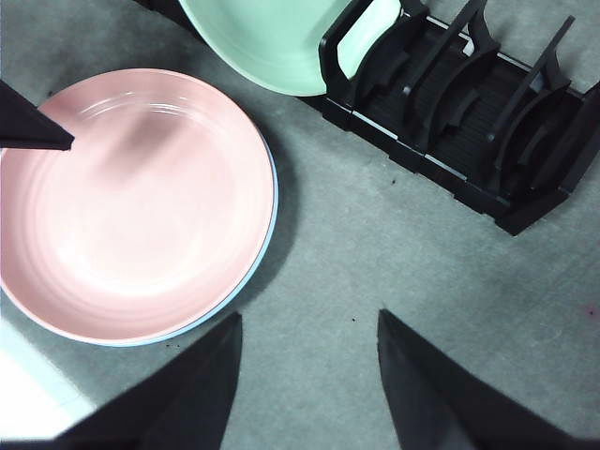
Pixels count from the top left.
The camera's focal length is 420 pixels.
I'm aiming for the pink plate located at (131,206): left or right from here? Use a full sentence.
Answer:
To bring the tool in line with the pink plate located at (131,206), nudge it left.
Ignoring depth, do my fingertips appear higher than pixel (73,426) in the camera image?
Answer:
Yes.
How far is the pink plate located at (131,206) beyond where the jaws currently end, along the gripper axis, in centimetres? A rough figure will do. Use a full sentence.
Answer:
The along-axis distance from the fingertips to the pink plate located at (131,206) works out to 20 centimetres.
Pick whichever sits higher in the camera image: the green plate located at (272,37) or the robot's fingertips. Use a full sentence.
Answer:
The green plate located at (272,37) is higher in the camera image.
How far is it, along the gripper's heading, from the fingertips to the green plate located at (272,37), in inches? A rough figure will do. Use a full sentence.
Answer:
Looking down the gripper's axis, the fingertips are behind the green plate located at (272,37) by 9 inches.
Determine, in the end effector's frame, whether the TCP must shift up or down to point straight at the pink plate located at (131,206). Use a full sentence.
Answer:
For pointing at the pink plate located at (131,206), the required vertical shift in the gripper's own frame is down.
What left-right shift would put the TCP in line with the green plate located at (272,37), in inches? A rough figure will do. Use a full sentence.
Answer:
Taken left-right from the claw, the green plate located at (272,37) is located 1 inch to the left.
